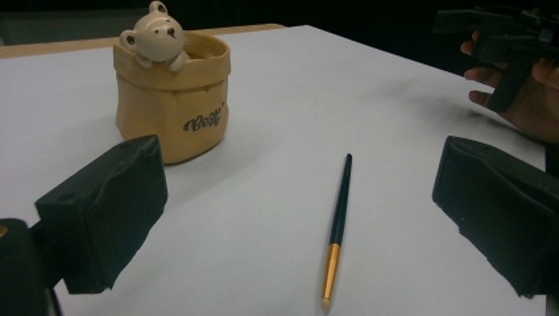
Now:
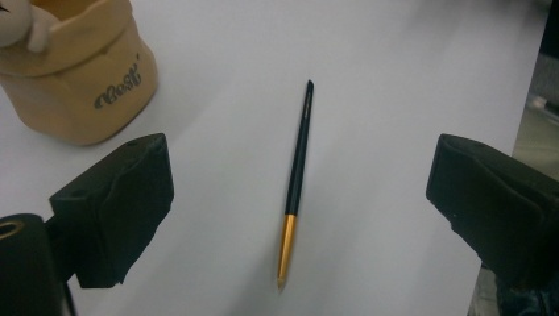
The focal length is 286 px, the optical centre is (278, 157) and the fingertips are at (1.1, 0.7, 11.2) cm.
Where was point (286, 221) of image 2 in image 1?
[331, 249]
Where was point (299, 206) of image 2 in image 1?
[343, 238]
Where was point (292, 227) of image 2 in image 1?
[336, 254]
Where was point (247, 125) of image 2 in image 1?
[294, 175]
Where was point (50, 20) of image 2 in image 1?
[187, 57]
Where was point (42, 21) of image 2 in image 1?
[183, 56]
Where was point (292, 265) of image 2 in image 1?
[336, 288]
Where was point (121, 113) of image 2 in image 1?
[197, 143]
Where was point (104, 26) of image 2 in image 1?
[214, 72]
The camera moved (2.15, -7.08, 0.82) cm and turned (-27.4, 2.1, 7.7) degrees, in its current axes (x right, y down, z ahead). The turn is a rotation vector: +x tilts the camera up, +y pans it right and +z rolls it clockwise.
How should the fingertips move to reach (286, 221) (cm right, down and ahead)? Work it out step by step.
Match in image 1: (331, 249)
Lens distortion: small
Without the rotation = (331, 249) rotated by (27.4, -2.1, -7.7) degrees = (321, 102)
Disparity in y = 102 - 221 = -119 px
Pixels from centre = 102 - 157 = -55 px
Depth = (focal length × move down - pixels from centre × move ahead) / disparity = (286 × (-7.08) - (-55) × 0.82) / (-119) = (-2024.88 - (-45.1)) / (-119) = -1979.78 / (-119) = 16.6 cm
Right of the camera = (x - centre x) × depth / focal length = (286 - 278) × 16.6 / 286 = 0.5 cm
Down from the camera = (y - centre y) × depth / focal length = (221 - 157) × 16.6 / 286 = 3.7 cm
Offset = (right, down, depth) - fingertips = (0.5, 3.7, 16.6) - (1.1, 0.7, 11.2) = (-0.6, 3.0, 5.4) cm
Between the fingers? no
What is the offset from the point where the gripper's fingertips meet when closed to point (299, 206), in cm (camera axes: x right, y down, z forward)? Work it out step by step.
Match in image 1: (343, 238)
Lens distortion: small
Without the rotation = (343, 238) rotated by (27.4, -2.1, -7.7) degrees = (332, 90)
Disparity in y = 90 - 206 = -116 px
Pixels from centre = 90 - 157 = -67 px
Depth = (focal length × move down - pixels from centre × move ahead) / disparity = (286 × (-7.08) - (-67) × 0.82) / (-116) = (-2024.88 - (-54.94)) / (-116) = -1969.94 / (-116) = 17.0 cm
Right of the camera = (x - centre x) × depth / focal length = (299 - 278) × 17.0 / 286 = 1.2 cm
Down from the camera = (y - centre y) × depth / focal length = (206 - 157) × 17.0 / 286 = 2.9 cm
Offset = (right, down, depth) - fingertips = (1.2, 2.9, 17.0) - (1.1, 0.7, 11.2) = (0.1, 2.2, 5.8) cm
Between the fingers? no
